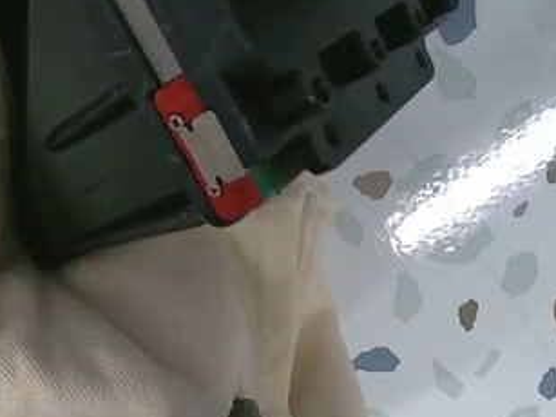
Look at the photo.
Prompt: What's the depth of the point at (91, 51) in this frame?
A: 27.1 cm B: 12.7 cm
Response: B

Prompt: the camera and the point at (524, 236) more than 40 cm apart?
A: No B: Yes
Response: A

Prompt: Is the point at (46, 162) nearer to the point the photo was taken from than the point at (364, 49)?
A: Yes B: No
Response: B

Prompt: Would you say the point at (468, 300) lies more than 54 cm from where the camera is?
A: Yes B: No
Response: B

Prompt: What's the camera's distance to the point at (8, 332)?
A: 12.7 cm B: 7.0 cm
Response: A

Prompt: How far into the scene is the point at (13, 176), counting from the camera?
A: 31.4 cm B: 3.6 cm C: 7.4 cm D: 15.2 cm
Response: D

Prompt: Determine the distance from the point at (91, 51) to the point at (13, 176).
A: 4.1 cm B: 6.8 cm C: 2.4 cm D: 11.6 cm
Response: A

Prompt: How far off is the point at (8, 332) from the point at (524, 236)?
A: 15.2 cm B: 8.9 cm
Response: A

